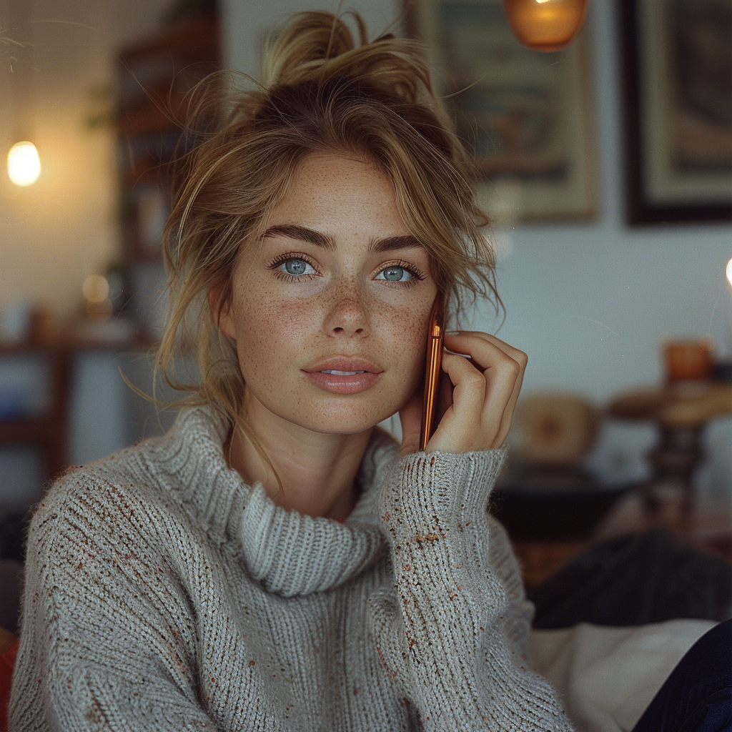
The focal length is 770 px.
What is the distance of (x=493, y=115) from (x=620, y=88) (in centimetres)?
57

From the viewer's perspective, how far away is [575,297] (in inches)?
122

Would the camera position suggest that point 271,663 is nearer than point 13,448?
Yes

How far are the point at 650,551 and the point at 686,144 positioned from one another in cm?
229

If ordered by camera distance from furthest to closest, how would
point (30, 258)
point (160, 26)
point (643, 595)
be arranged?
point (160, 26), point (643, 595), point (30, 258)

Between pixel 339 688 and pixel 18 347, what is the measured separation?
1.72 meters

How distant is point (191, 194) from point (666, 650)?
32.6 inches

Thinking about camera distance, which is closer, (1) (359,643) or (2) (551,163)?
(1) (359,643)

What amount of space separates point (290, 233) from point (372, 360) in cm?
16

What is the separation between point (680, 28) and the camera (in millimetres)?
3084

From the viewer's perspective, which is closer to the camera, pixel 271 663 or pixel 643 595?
pixel 271 663

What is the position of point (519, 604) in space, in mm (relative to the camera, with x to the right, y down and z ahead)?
(195, 304, 982)

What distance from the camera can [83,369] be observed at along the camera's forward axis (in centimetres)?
222

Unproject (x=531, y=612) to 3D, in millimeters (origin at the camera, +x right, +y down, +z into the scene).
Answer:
(215, 320, 1002)

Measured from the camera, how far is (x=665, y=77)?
307 centimetres

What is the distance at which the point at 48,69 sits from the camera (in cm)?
83

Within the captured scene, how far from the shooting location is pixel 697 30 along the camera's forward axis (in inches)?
121

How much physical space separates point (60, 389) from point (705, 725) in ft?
6.12

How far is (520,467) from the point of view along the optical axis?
9.48 ft

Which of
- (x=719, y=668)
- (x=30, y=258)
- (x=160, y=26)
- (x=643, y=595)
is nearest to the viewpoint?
(x=719, y=668)

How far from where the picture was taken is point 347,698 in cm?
86

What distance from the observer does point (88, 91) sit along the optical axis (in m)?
1.89

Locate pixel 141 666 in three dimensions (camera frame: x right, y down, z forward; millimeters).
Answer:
(-199, 266, 681)
